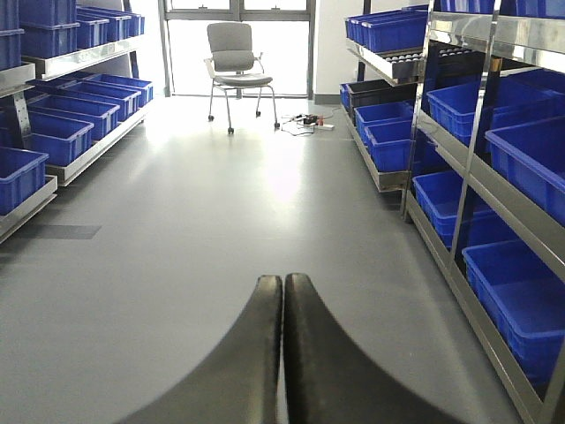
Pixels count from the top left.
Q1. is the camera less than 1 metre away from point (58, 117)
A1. No

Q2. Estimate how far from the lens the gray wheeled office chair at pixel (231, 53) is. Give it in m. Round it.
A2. ~4.1 metres

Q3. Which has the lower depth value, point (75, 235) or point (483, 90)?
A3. Point (483, 90)

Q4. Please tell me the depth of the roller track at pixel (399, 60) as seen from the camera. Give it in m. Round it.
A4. ~2.2 metres

